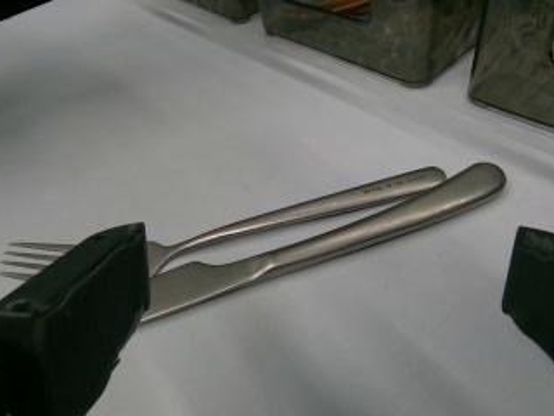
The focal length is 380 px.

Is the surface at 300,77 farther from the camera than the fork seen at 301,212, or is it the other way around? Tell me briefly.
The farther one is the surface at 300,77.
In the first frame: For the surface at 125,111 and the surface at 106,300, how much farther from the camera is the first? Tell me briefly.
Around 202 mm deeper.
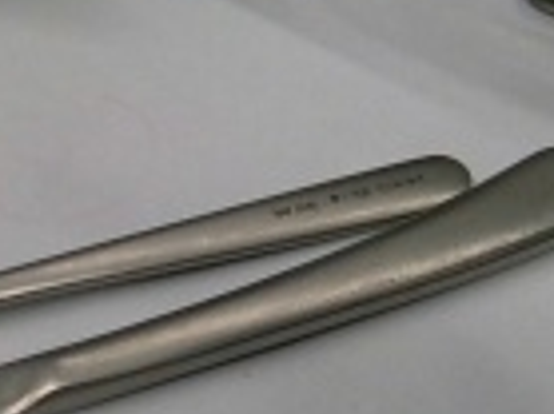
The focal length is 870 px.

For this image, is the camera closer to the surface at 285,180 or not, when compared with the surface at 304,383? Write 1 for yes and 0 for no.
0
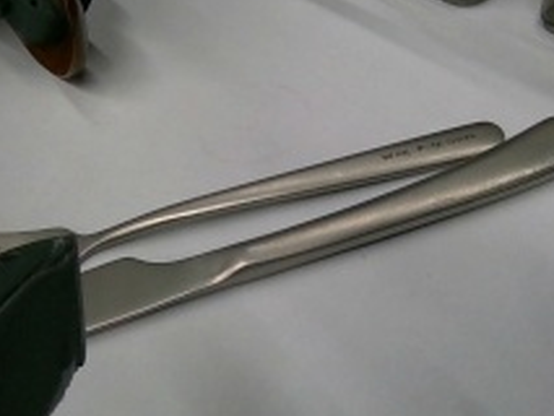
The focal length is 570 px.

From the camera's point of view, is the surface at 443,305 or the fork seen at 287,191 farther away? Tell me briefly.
I think the fork seen at 287,191.
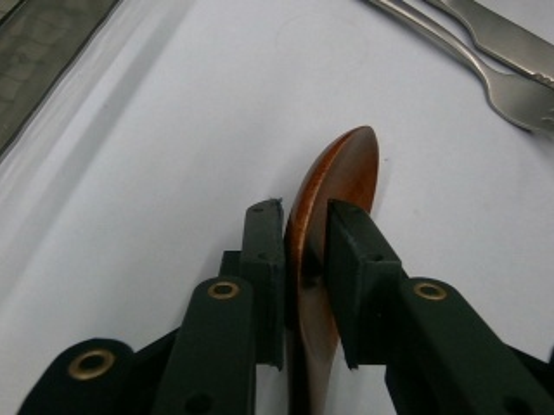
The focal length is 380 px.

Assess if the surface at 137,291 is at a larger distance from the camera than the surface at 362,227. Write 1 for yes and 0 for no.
1
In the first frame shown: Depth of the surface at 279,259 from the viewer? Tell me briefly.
157 mm.
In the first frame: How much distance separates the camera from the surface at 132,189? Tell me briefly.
The camera is 211 mm from the surface at 132,189.
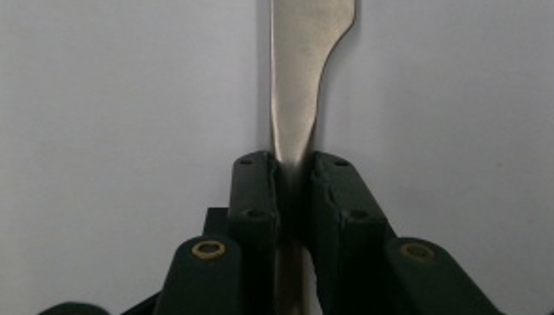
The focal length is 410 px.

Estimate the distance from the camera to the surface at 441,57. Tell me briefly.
The depth is 110 mm.
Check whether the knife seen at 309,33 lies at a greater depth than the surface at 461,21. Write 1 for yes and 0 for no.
0
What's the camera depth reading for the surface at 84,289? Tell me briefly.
The surface at 84,289 sits about 113 mm away.
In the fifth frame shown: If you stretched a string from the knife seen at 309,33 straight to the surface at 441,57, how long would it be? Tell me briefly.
roughly 42 mm
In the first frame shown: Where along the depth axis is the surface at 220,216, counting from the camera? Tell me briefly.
It's 184 mm away.
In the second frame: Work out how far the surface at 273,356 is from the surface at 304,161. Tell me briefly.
Close to 46 mm.
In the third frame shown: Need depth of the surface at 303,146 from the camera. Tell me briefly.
Roughly 182 mm from the viewpoint.
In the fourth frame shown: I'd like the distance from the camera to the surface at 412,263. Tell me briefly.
Estimated at 123 mm.
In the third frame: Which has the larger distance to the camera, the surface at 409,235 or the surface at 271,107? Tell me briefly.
The surface at 271,107 is further.
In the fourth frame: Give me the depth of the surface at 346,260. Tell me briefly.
Its depth is about 79 mm.
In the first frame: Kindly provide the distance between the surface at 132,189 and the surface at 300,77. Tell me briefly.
I'd say 126 mm.
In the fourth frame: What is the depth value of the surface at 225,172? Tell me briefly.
About 135 mm.
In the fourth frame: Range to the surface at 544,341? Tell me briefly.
It's roughly 113 mm from the lens.
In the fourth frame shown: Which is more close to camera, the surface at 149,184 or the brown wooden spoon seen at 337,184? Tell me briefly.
The brown wooden spoon seen at 337,184 is in front.
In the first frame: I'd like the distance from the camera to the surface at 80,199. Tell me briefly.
Somewhere near 216 mm.
